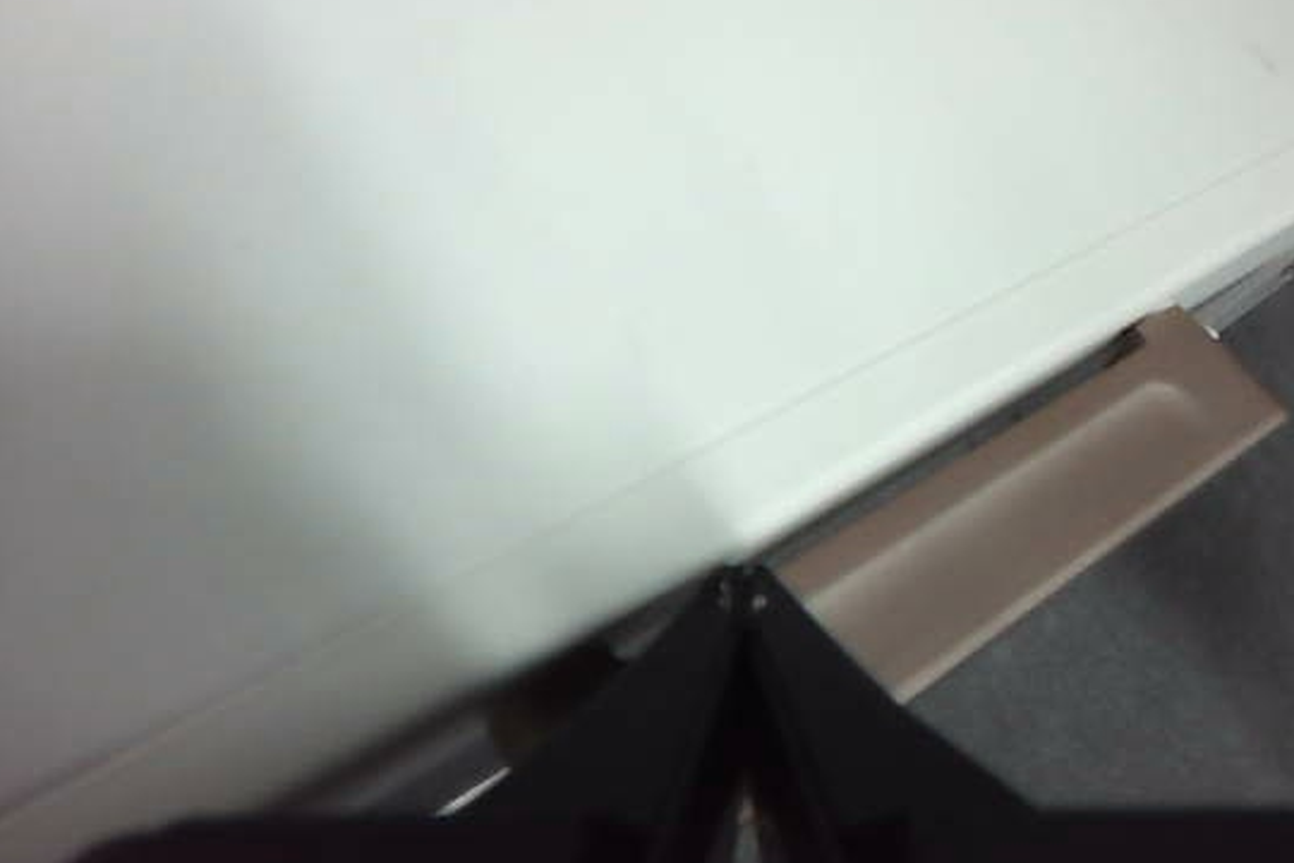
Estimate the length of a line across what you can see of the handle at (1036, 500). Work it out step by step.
Actual span ≈ 2.3 cm
Endpoints: (993, 436), (1082, 569)
Span in pixels = sqrt((1082 - 993)^2 + (569 - 436)^2) = 160 px
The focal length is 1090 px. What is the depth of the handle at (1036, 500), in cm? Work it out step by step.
Depth = focal length * actual span / span in pixels = 1090 * 2.3 / 160 = 15.7 cm
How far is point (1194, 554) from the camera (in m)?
0.41
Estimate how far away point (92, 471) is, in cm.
12.1
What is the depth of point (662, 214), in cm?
15.5
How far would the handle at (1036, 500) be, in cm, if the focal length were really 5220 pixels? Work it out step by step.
Depth = focal length * actual span / span in pixels = 5220 * 2.3 / 160 = 75.0 cm
